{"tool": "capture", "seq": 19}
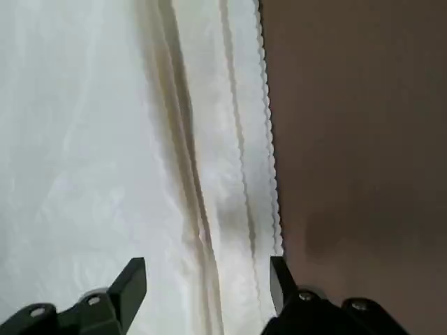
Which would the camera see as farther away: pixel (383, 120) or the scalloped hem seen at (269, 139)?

The scalloped hem seen at (269, 139) is more distant.

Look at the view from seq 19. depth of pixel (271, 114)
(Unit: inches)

I'd say 6.4 inches.

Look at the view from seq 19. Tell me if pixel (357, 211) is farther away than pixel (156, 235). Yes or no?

No.

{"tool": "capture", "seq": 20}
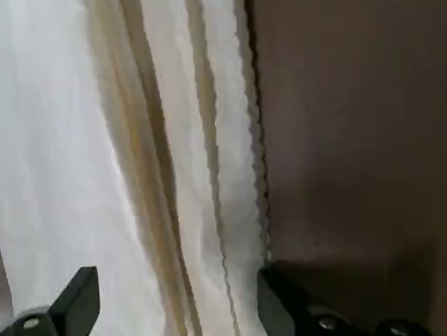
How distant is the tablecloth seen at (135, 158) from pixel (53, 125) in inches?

Around 3.9 inches.

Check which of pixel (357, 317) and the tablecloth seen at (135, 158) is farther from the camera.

Looks like the tablecloth seen at (135, 158).

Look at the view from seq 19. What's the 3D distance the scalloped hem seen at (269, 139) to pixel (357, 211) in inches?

That's roughly 2.5 inches.

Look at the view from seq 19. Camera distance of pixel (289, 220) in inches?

6.6 inches from the camera.

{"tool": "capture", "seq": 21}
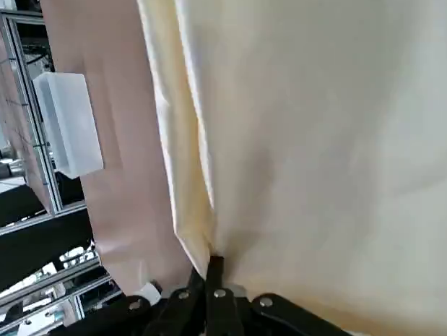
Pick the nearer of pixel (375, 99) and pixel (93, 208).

Pixel (375, 99) is nearer the lens.

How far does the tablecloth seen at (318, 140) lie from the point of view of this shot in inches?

Close to 6.4 inches.

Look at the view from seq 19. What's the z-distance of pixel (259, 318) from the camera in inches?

Approximately 7.2 inches.

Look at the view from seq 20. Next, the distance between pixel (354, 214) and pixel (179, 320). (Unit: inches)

roughly 4.6 inches

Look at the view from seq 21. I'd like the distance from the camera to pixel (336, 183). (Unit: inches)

6.6 inches.

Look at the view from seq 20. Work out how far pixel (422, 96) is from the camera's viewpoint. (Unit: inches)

About 3.7 inches from the camera.

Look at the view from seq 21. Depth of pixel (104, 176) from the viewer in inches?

It's roughly 36.7 inches from the lens.

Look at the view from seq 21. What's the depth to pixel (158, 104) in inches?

Around 6.6 inches.

